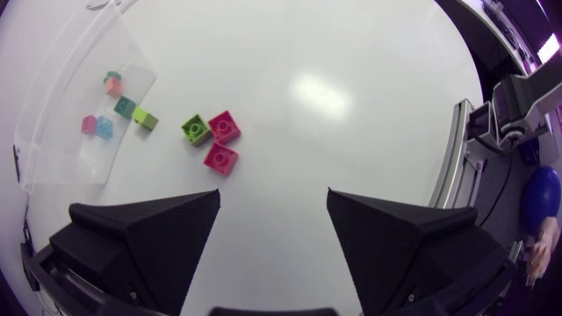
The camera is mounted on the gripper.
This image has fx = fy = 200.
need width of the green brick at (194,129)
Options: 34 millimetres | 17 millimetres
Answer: 34 millimetres
